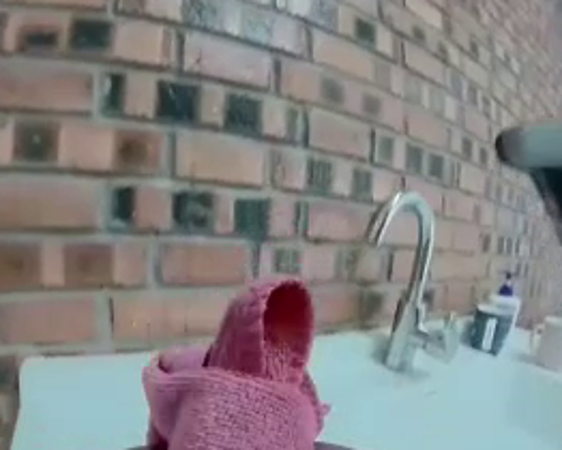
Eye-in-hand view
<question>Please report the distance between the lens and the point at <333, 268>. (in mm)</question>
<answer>471 millimeters.</answer>
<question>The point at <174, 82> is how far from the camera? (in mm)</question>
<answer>341 millimeters.</answer>
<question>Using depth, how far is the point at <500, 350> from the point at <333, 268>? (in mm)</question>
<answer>440 millimeters.</answer>
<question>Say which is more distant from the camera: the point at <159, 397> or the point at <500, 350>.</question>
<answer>The point at <500, 350>.</answer>
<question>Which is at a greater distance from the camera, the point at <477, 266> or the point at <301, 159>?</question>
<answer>The point at <477, 266>.</answer>
